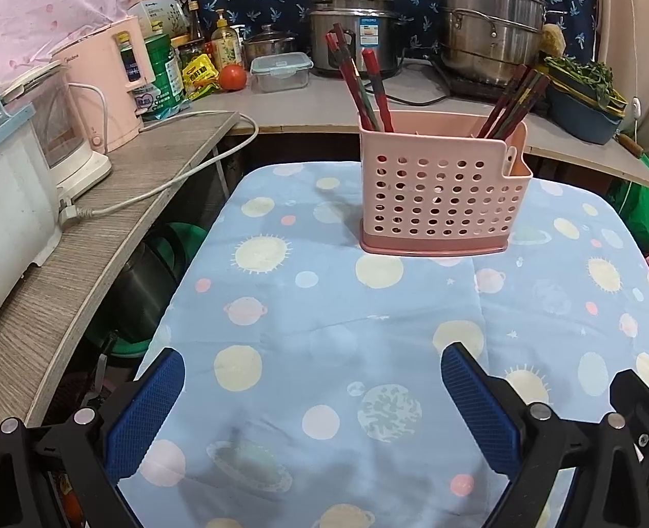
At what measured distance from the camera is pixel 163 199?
0.357 meters

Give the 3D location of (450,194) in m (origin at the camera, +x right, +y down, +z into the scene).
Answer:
(0.126, -0.067, 0.289)

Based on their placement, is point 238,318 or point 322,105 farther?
point 322,105

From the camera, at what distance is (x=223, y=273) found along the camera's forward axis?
35.0cm

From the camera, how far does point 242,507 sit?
0.184 m

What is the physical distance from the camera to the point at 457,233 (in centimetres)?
32.7

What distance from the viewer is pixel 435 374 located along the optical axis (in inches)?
9.97

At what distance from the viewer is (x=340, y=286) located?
1.080 feet

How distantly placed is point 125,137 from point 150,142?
80 mm

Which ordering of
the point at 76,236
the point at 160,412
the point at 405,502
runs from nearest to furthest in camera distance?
the point at 160,412 < the point at 405,502 < the point at 76,236

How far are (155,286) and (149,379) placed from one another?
517 millimetres

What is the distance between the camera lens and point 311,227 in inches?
15.49

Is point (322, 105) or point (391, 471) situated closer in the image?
point (391, 471)

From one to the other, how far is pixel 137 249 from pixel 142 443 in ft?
1.593

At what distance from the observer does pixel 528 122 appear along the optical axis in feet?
1.834

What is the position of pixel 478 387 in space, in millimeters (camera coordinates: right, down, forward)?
(48, 38, 84)

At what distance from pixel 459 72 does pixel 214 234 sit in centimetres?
69.0

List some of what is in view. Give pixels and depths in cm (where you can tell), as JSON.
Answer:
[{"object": "blue basin", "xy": [586, 111]}, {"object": "pink kettle", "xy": [115, 81], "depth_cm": 41.8}, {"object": "pink perforated utensil holder", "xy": [443, 196], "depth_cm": 29.2}, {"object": "blue planet-print tablecloth", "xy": [360, 331], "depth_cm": 29.0}, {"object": "rice cooker", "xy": [355, 28], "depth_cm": 60.9}, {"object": "steel steamer pot", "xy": [493, 18], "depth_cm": 45.5}]
